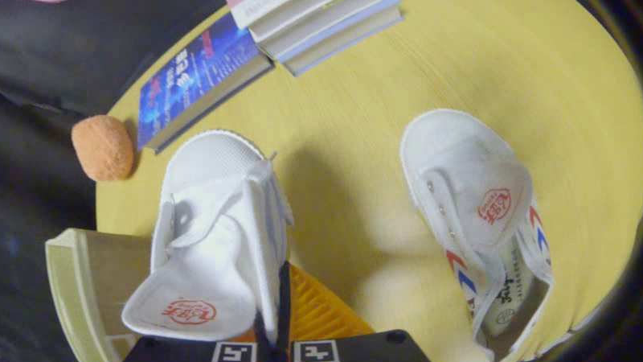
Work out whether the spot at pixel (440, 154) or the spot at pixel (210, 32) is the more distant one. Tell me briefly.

It would be the spot at pixel (210, 32).

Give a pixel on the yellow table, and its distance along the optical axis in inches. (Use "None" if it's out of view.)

(363, 104), 10.4 in

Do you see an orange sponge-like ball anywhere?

Yes

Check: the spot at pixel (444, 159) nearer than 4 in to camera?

No

